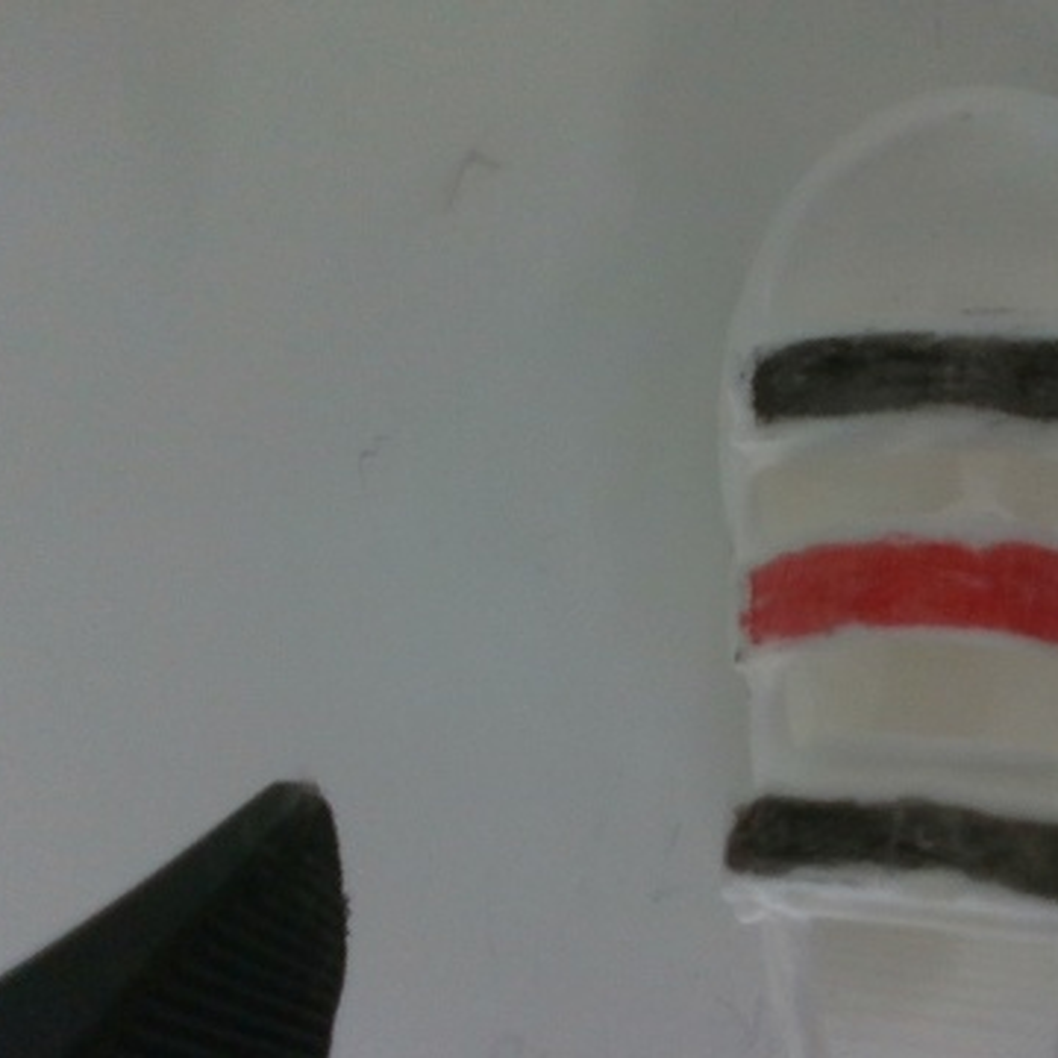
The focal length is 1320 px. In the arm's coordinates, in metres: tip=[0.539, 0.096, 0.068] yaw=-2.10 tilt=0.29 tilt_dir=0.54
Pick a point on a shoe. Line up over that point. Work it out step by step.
Shoe: at (959, 559)
Where the gripper would land: (744, 857)
Offset right in the picture ≈ 0.018 m
Offset up in the picture ≈ 0.028 m
Picture right, in the arm's axes = (cos(yaw), sin(yaw)) = (cos(-2.10), sin(-2.10)) = (-0.505, -0.863)
Picture up, in the arm's axes = (-sin(yaw), cos(yaw)) = (0.863, -0.505)
Move = offset right · picture right + offset up · picture up = 0.018 · (-0.505, -0.863) + 0.028 · (0.863, -0.505) = (0.015, -0.030) m
Goal = tip + move = (0.539, 0.096) + (0.015, -0.030) = (0.554, 0.066) m
Length of the move = √(0.015² + (-0.030)²) = 0.034 m
Already lined up (within 0.02 m)? 0.034 ≥ 0.02, so no
